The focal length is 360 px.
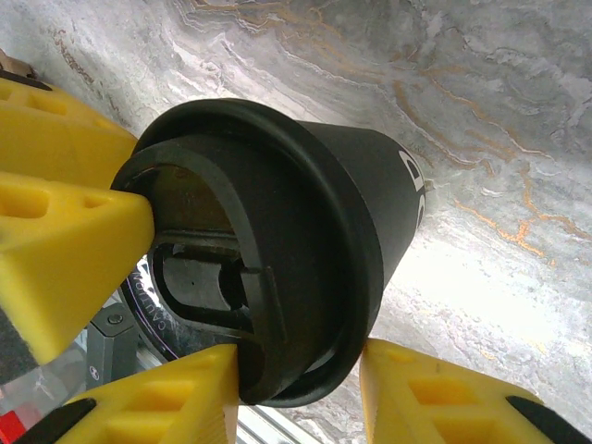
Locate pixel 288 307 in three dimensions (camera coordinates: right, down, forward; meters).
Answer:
(-0.002, 0.017, 0.072)

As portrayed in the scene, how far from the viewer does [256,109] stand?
8.5 cm

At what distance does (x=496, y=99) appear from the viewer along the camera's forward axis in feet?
0.488

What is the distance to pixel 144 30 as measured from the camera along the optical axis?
9.73 inches

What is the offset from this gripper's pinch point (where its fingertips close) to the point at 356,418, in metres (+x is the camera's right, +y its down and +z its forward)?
(0.038, 0.093, 0.141)

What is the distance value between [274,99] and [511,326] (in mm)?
169

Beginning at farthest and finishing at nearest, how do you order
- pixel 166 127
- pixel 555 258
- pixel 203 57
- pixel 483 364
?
pixel 203 57
pixel 483 364
pixel 555 258
pixel 166 127

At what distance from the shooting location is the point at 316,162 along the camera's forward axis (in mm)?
78

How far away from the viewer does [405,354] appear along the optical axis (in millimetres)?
80

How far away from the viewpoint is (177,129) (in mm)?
98

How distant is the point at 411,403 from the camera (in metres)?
0.061

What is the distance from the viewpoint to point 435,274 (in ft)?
0.596

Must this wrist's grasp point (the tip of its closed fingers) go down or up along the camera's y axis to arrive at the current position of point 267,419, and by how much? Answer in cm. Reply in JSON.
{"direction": "down", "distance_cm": 12.0}

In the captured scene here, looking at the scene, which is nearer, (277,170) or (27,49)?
(277,170)

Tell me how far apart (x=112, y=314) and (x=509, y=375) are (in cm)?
31.9

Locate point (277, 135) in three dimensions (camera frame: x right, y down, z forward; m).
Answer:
(-0.005, -0.019, 0.081)

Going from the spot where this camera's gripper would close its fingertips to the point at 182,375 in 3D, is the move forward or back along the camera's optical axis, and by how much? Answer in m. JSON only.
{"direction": "back", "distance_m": 0.021}

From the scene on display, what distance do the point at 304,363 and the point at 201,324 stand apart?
3.1cm

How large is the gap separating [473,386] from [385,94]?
140 mm

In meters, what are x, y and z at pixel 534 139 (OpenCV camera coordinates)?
(0.096, -0.034, 0.145)

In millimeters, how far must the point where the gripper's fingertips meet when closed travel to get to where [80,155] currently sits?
91

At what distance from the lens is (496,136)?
15.2cm

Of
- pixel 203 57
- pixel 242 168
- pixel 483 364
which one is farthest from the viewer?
pixel 203 57

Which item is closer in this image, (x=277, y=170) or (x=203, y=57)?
(x=277, y=170)

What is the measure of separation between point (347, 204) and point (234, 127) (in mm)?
35

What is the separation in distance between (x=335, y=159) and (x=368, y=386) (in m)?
0.052

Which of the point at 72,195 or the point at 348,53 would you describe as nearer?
the point at 72,195
